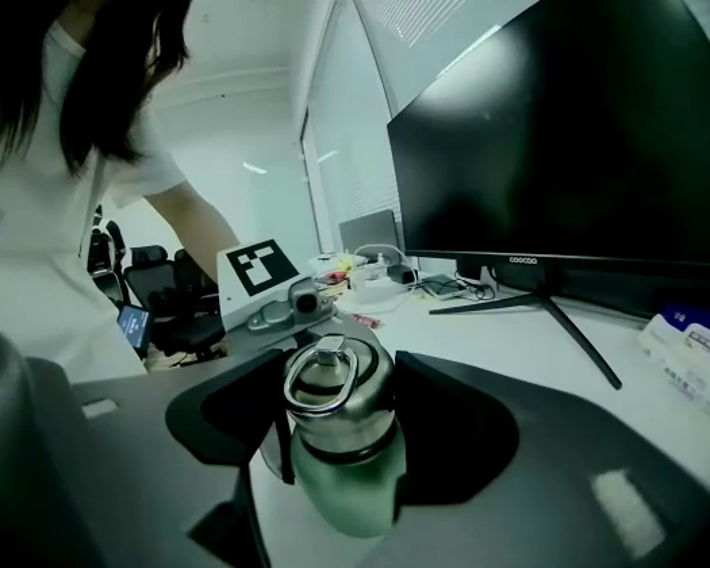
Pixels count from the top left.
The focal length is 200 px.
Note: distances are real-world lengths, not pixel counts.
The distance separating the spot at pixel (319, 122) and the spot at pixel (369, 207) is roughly 1.1 m.
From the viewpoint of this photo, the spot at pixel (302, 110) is 1.7 m away.
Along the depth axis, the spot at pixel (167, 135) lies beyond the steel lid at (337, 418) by 1.7 m.
